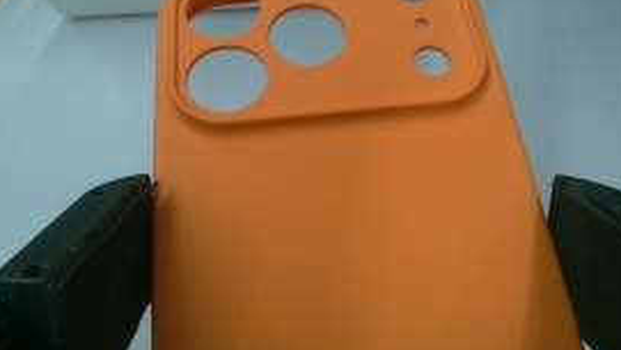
the spot at column 603, row 232 observed depth: 7.5 centimetres
3D distance between the spot at column 603, row 232 and the spot at column 392, row 10: 5.8 centimetres
camera-to-spot at column 248, row 261 distance: 8.3 centimetres
the spot at column 608, row 248 range from camera: 7.4 centimetres
range the spot at column 218, row 44 to the spot at column 608, row 248: 7.7 centimetres
measured distance the spot at column 269, row 53 to the spot at column 301, row 216: 3.4 centimetres
the spot at column 301, row 216 range from camera: 8.6 centimetres
